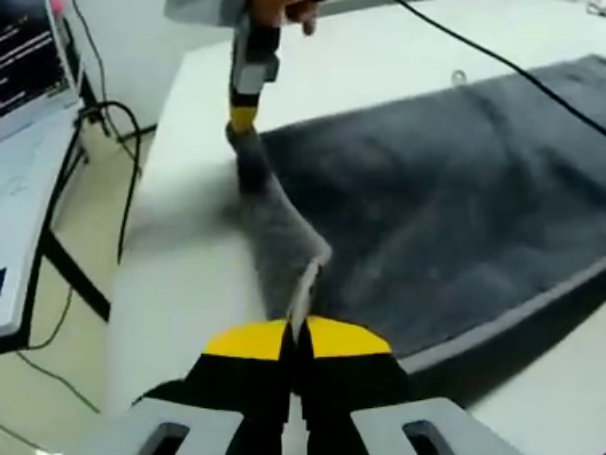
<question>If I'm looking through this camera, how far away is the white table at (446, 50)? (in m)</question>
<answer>0.529 metres from the camera.</answer>
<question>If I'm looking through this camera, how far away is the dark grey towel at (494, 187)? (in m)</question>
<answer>0.249 metres from the camera.</answer>
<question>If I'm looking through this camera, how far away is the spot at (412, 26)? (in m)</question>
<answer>0.702 metres from the camera.</answer>
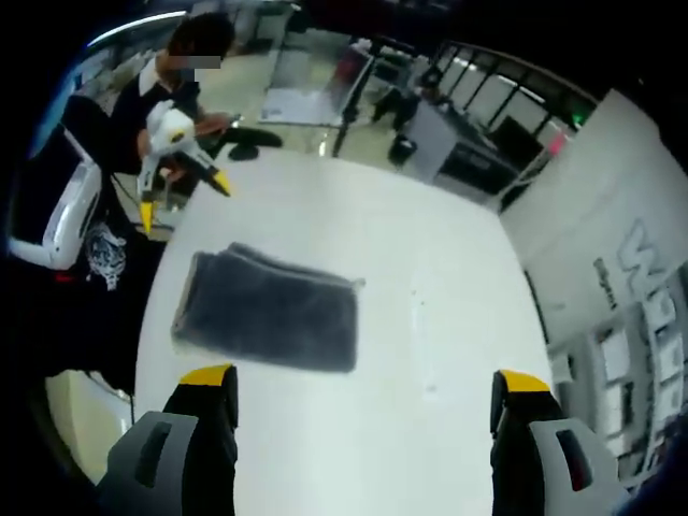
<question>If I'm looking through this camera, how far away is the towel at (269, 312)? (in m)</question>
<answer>0.368 metres from the camera.</answer>
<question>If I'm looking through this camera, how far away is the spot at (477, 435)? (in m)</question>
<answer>0.374 metres from the camera.</answer>
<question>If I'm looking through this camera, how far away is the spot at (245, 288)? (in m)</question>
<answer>0.376 metres from the camera.</answer>
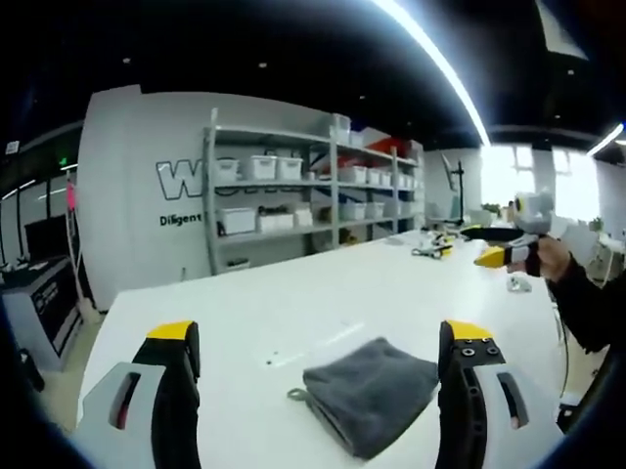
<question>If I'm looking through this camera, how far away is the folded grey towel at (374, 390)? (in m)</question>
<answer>0.221 metres from the camera.</answer>
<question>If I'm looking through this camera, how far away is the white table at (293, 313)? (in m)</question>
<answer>0.559 metres from the camera.</answer>
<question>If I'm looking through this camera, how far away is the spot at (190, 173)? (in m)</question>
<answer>2.045 metres from the camera.</answer>
